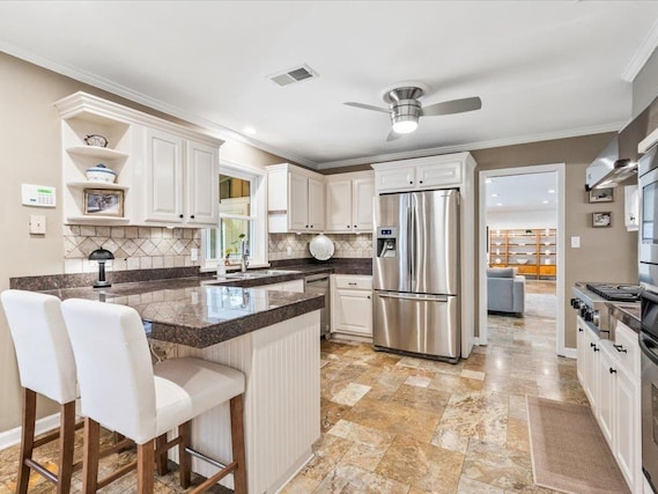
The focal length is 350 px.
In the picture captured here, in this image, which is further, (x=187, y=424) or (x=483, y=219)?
(x=483, y=219)

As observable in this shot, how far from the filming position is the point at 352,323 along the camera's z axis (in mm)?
4458

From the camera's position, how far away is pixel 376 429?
2355 millimetres

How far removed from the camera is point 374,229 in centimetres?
411

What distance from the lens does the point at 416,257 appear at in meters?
3.82

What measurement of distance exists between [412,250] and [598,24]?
7.66 ft

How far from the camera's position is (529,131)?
151 inches

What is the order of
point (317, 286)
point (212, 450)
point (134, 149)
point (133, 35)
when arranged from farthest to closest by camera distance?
point (317, 286) → point (134, 149) → point (133, 35) → point (212, 450)

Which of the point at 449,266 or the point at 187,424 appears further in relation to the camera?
the point at 449,266

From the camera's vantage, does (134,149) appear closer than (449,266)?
Yes

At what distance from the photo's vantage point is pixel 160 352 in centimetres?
211

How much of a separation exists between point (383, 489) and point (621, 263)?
344 centimetres

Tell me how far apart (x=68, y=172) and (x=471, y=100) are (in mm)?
2802

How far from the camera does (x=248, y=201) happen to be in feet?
14.1

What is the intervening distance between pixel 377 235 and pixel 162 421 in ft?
10.3

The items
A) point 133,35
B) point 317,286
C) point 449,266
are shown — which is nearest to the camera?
point 133,35

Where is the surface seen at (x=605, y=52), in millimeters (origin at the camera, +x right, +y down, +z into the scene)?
(1765, -1242, 2270)

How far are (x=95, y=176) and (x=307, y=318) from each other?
1.83 metres

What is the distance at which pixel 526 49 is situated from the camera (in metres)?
2.23

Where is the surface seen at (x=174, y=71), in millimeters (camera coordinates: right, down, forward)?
(-1105, -1252, 2481)

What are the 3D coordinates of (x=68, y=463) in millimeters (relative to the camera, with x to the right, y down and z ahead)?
(-1120, 930, 1492)

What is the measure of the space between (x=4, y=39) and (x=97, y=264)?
1467mm

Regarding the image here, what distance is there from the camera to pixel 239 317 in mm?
1377
